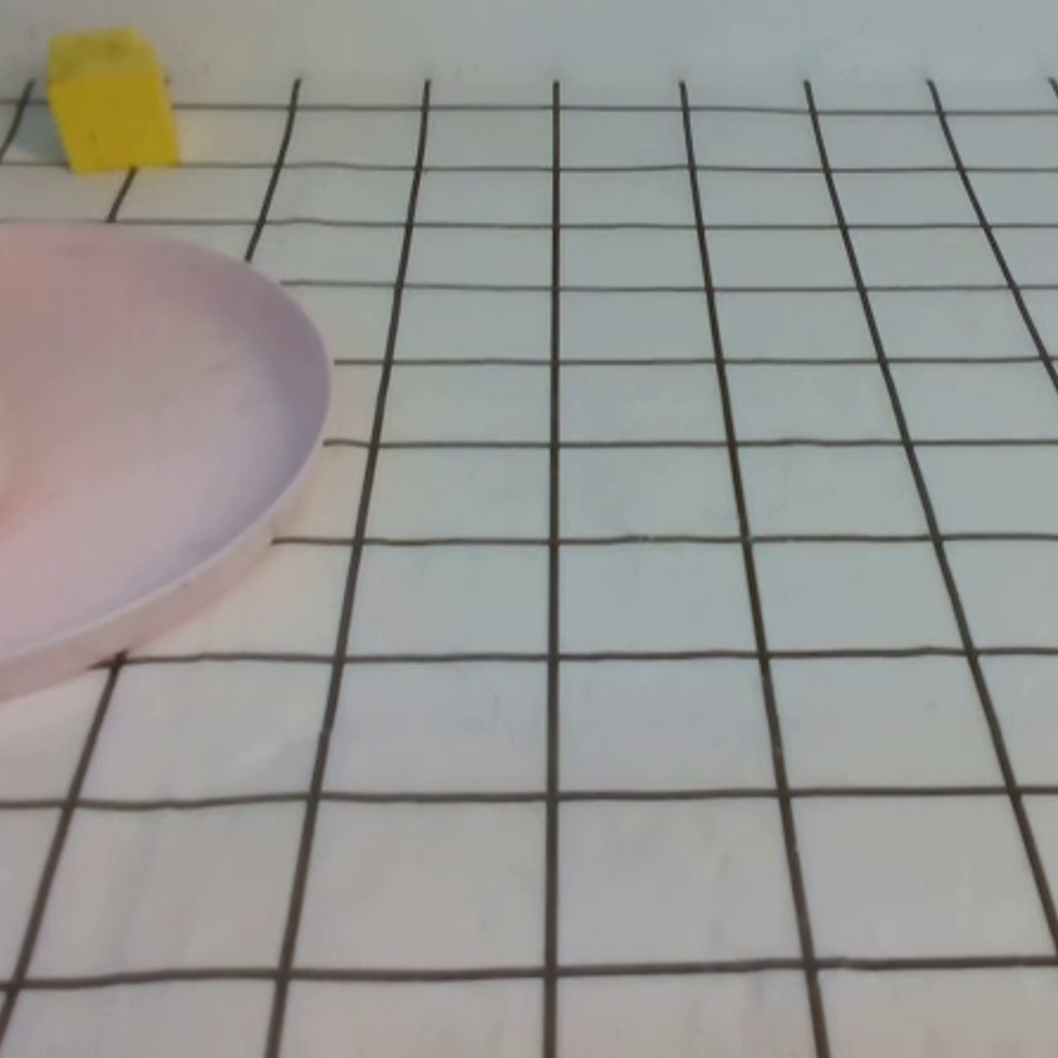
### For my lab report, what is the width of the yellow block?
~40 mm

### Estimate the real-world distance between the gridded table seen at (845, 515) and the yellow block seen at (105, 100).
~307 mm

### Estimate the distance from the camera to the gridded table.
~407 mm

